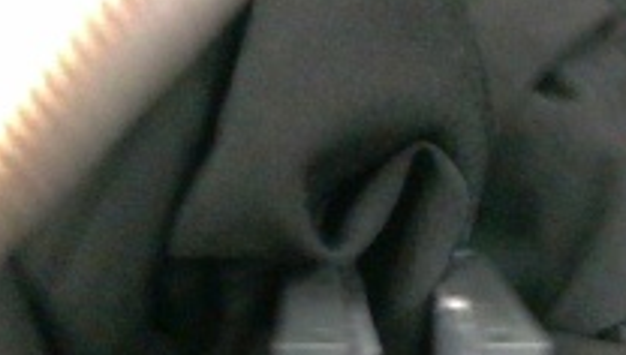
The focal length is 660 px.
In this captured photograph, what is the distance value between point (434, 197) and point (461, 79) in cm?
1.6

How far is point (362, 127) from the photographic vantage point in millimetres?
78

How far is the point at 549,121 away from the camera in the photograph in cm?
9.7

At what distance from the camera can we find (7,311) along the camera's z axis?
0.252 ft

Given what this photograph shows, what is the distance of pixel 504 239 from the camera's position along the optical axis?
0.325ft

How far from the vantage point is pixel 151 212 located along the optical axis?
8.1 cm

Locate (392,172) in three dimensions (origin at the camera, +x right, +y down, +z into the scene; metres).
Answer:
(0.010, 0.000, 0.081)

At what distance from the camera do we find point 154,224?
3.20 inches

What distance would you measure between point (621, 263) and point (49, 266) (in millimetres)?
78

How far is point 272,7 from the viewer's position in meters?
0.080

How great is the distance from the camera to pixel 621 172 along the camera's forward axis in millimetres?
95

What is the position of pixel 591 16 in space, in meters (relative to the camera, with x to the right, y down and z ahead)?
(0.044, -0.025, 0.106)

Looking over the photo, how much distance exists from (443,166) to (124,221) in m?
0.040

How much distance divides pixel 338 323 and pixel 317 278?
0.040 feet
